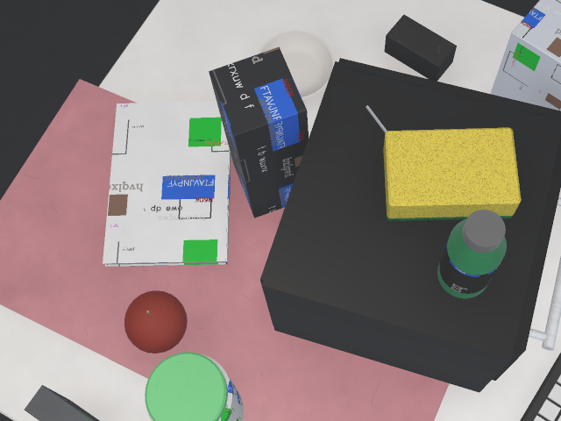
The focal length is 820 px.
distance camera to the box at (262, 126): 0.736 m
depth of the book at (168, 186): 0.928 m
the sponge at (450, 174) depth from viewpoint: 0.706 m
more remote of the bottle at (472, 254) and the spot at (544, 89): the spot at (544, 89)
the box at (262, 126) to the sponge at (450, 174) dist: 0.172 m
estimated depth of the spot at (167, 233): 0.906 m
real distance the book at (168, 186) to the bottle at (472, 254): 0.416 m
